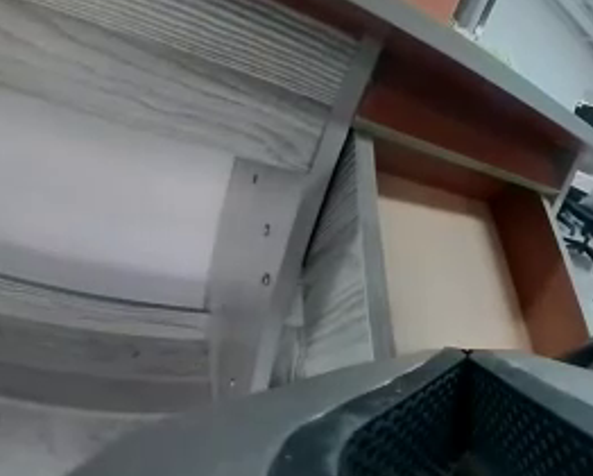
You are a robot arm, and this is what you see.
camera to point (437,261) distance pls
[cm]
24.2

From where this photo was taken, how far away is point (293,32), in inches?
5.5

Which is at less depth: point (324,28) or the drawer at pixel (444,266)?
point (324,28)

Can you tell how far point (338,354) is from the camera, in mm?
160

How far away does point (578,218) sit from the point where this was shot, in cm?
231.1

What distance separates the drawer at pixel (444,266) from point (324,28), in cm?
18.5

